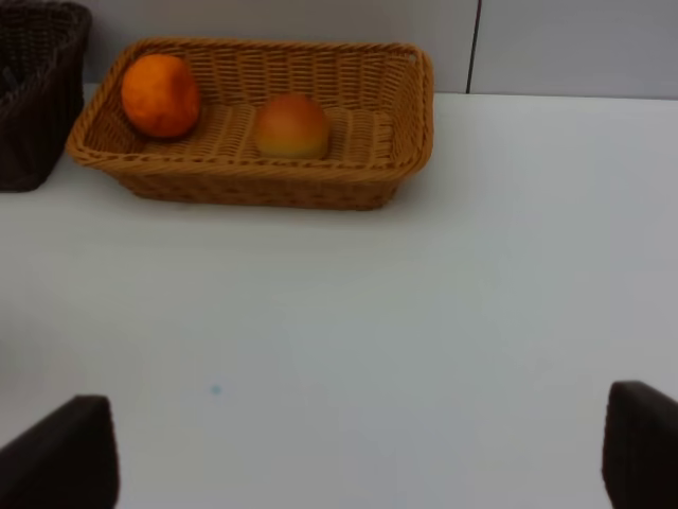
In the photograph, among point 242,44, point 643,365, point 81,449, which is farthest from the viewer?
point 242,44

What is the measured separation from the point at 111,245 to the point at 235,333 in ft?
0.479

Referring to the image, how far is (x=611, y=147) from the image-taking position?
0.590 metres

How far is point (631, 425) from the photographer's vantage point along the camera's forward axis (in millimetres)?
108

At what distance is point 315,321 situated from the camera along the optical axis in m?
0.466

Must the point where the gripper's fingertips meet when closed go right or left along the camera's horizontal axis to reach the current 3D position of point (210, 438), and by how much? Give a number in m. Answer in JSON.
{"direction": "left", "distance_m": 0.085}

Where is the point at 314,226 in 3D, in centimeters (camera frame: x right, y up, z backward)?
(-1.9, 2.8, -53.5)

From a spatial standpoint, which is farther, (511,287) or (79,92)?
(79,92)

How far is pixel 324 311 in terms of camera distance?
0.472m

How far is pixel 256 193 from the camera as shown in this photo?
527mm

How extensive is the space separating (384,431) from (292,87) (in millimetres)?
359

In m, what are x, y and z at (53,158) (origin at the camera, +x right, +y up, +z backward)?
(-0.260, 0.093, -0.592)

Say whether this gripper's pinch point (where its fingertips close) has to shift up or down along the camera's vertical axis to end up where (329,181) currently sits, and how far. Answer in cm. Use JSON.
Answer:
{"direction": "up", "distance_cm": 9.0}

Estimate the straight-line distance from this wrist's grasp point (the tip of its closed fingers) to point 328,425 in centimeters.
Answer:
29.8

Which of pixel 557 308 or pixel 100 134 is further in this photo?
pixel 100 134

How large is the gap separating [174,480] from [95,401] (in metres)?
0.301

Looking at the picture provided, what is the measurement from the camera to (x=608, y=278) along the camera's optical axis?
1.586 ft

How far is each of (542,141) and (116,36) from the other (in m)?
0.431

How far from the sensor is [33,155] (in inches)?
22.00

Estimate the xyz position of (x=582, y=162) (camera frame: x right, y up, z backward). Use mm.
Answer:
(220, 87, -578)

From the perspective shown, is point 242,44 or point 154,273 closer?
point 154,273

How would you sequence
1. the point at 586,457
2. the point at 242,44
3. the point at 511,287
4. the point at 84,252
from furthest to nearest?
the point at 242,44
the point at 84,252
the point at 511,287
the point at 586,457

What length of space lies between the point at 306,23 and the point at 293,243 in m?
0.232

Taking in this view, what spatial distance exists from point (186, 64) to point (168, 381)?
327mm

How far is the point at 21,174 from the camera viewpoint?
0.563 metres

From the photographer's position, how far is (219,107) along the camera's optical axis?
64.1cm

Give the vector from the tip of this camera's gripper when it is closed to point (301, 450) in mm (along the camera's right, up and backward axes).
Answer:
(-27, -87, -277)
